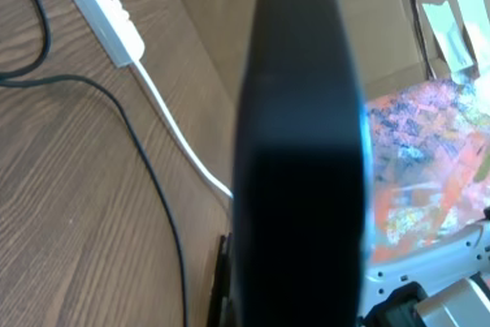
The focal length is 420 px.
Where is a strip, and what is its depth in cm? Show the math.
Pixel: (438, 12)
Opposite edges: (435, 6), (462, 68)
Apparent size = sqrt((462 - 435)^2 + (68 - 6)^2) = 68 px
Actual size: about 15.4 cm
Distance = focal length * actual size / apparent size = 420 * 15.4 / 68 = 95.1 cm
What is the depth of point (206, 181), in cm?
65.6
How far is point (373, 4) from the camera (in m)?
0.873
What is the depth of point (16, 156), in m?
0.313
